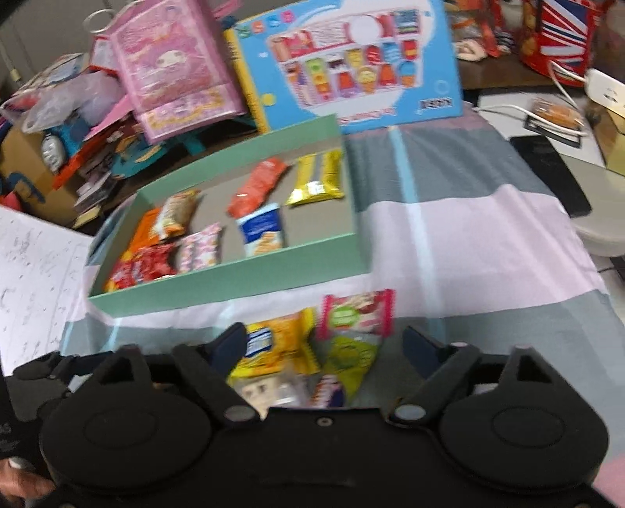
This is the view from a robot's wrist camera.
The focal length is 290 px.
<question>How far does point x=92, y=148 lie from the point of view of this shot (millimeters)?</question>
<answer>537 millimeters</answer>
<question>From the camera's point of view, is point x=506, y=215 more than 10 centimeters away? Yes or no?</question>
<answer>yes</answer>
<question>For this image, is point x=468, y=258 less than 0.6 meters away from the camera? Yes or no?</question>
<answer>yes</answer>
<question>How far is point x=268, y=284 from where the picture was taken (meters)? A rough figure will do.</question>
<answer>0.28 meters</answer>
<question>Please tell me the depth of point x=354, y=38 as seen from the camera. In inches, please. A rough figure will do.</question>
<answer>13 inches</answer>
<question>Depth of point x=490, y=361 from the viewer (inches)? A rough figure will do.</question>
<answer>3 inches</answer>
